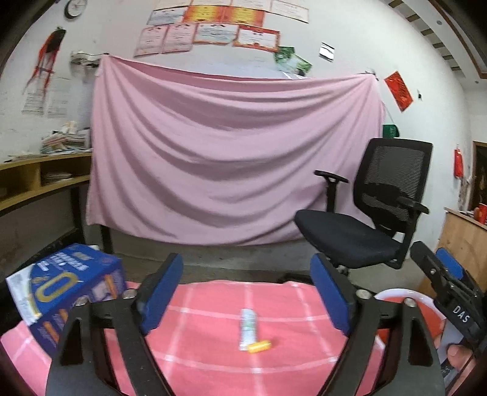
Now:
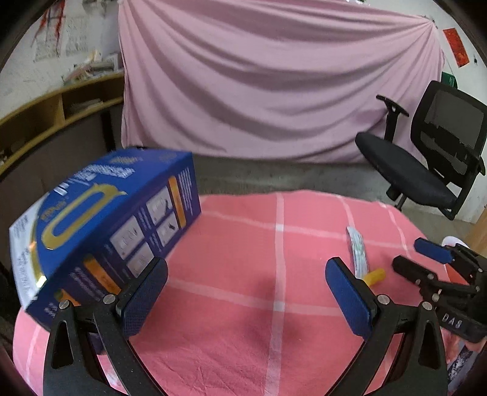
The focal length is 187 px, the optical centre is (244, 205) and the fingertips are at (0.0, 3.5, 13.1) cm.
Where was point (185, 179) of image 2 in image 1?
[116, 276]
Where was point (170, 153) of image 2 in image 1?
[107, 258]
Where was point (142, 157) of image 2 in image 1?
[92, 257]
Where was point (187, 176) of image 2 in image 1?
[117, 274]
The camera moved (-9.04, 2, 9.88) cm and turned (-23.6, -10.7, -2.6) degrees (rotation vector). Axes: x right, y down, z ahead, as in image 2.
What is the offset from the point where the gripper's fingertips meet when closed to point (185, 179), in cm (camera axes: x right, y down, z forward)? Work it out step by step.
In image 1: (116, 276)
Lens distortion: too large to triangulate
Depth ≈ 15.5 cm
Right of the camera ≈ -5.1 cm
Down from the camera ≈ -2.3 cm
From the fingertips = (right, down, depth) − fingertips = (-5.1, -2.3, 15.5) − (0.0, 3.5, 13.1) = (-5.1, -5.8, 2.4) cm
Between the fingers? no
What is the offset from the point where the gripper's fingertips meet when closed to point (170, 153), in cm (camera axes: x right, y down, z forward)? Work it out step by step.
In image 1: (107, 258)
Lens distortion: too large to triangulate
Depth ≈ 14.5 cm
Right of the camera ≈ -6.3 cm
Down from the camera ≈ -4.4 cm
From the fingertips = (right, down, depth) − fingertips = (-6.3, -4.4, 14.5) − (0.0, 3.5, 13.1) = (-6.3, -7.9, 1.4) cm
Between the fingers? no
